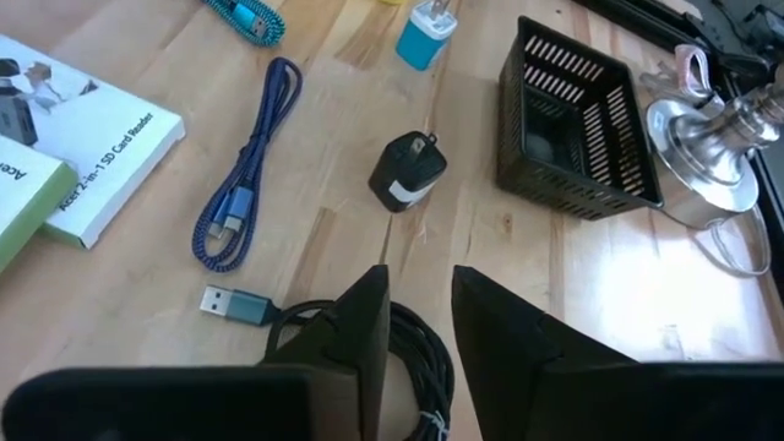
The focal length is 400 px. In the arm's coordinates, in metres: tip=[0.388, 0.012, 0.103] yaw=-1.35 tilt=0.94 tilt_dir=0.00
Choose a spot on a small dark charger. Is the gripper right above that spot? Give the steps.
Small dark charger: at (408, 172)
Going straight down, the gripper lands at: (344, 366)
Error right in the image: about 0.023 m
Error up in the image: about 0.101 m
Image right, in the arm's axes = (cos(yaw), sin(yaw)) = (cos(-1.35), sin(-1.35)) = (0.219, -0.976)
Image up, in the arm's axes = (-sin(yaw), cos(yaw)) = (0.976, 0.219)
Move = error right * image right + error up * image up = 0.023 * (0.219, -0.976) + 0.101 * (0.976, 0.219) = (0.104, 0.000) m
Goal = tip + move = (0.388, 0.012) + (0.104, 0.000) = (0.492, 0.012) m
Distance to move = sqrt(0.104^2 + 0.000^2) = 0.104 m
Lined up (within 0.02 m)? 0.104 >= 0.02, so no
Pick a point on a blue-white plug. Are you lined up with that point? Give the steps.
Blue-white plug: at (426, 34)
Going straight down, the gripper lands at: (344, 366)
Error right in the image: about 0.040 m
Error up in the image: about 0.239 m
Image right, in the arm's axes = (cos(yaw), sin(yaw)) = (cos(-1.35), sin(-1.35)) = (0.219, -0.976)
Image up, in the arm's axes = (-sin(yaw), cos(yaw)) = (0.976, 0.219)
Move = error right * image right + error up * image up = 0.040 * (0.219, -0.976) + 0.239 * (0.976, 0.219) = (0.242, 0.013) m
Goal = tip + move = (0.388, 0.012) + (0.242, 0.013) = (0.630, 0.025) m
Distance to move = sqrt(0.242^2 + 0.013^2) = 0.242 m
Lined up (within 0.02 m)? 0.242 >= 0.02, so no
